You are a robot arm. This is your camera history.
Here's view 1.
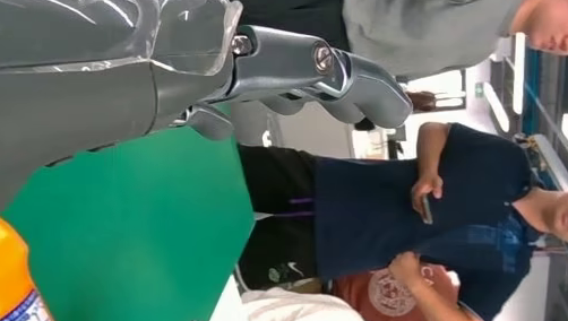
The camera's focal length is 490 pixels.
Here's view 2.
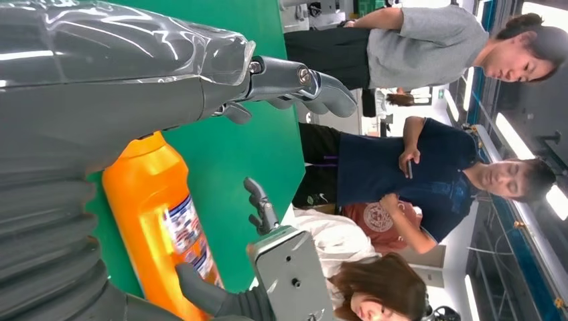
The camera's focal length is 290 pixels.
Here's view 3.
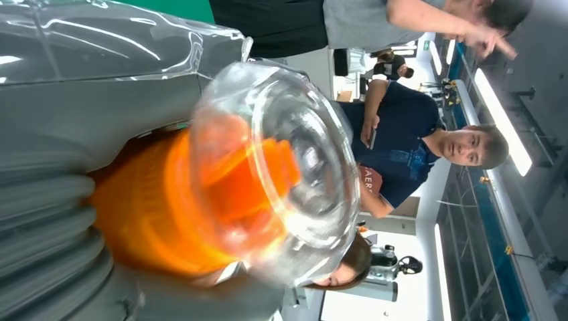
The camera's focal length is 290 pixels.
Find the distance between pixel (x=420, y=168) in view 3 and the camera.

1.35 m

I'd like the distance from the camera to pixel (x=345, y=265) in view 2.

1.01 m

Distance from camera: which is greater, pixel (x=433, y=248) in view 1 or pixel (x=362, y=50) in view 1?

pixel (x=433, y=248) in view 1

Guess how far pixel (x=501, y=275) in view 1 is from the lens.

1.36 m

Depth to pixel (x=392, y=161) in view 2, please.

1.35 m

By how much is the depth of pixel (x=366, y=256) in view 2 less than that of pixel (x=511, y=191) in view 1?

0.32 m

